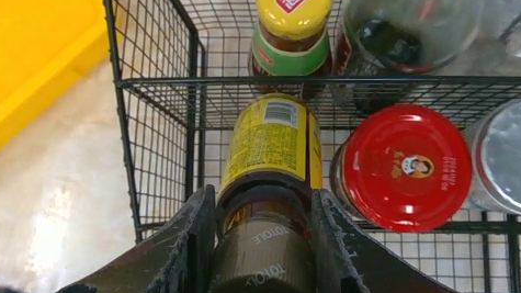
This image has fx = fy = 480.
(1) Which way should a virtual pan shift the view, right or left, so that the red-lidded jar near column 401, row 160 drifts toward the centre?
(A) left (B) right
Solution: (B) right
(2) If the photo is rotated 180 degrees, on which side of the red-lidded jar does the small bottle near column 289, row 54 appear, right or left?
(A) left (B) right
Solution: (B) right
